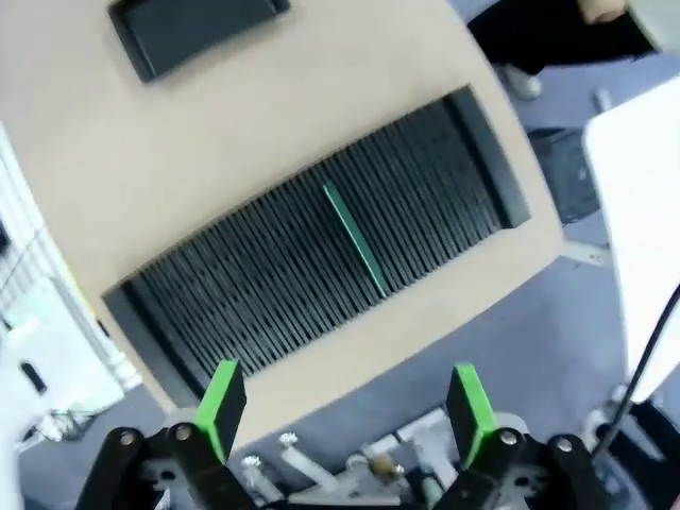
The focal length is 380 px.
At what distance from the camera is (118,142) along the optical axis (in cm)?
38.2

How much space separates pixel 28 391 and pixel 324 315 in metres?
0.43

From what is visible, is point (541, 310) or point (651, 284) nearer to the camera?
point (651, 284)

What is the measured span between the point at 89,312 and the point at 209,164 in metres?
0.35

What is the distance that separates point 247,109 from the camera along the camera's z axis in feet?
1.31

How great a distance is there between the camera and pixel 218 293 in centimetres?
41.0

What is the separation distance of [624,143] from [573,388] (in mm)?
1669

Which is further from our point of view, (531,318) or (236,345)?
(531,318)

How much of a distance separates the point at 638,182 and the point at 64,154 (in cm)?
87.1

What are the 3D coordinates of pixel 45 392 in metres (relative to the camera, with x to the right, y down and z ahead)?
(-0.421, 0.182, 0.407)

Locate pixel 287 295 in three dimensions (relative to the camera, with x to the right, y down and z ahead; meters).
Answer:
(-0.057, 0.033, 0.421)

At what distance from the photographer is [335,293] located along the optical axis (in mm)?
429

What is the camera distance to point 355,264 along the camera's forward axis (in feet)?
1.40

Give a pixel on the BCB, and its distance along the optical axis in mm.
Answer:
(353, 239), 416 mm

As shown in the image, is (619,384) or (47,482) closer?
(47,482)

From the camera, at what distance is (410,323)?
47.1 centimetres

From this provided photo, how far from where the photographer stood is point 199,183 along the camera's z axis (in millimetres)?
407

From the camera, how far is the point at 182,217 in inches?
16.16
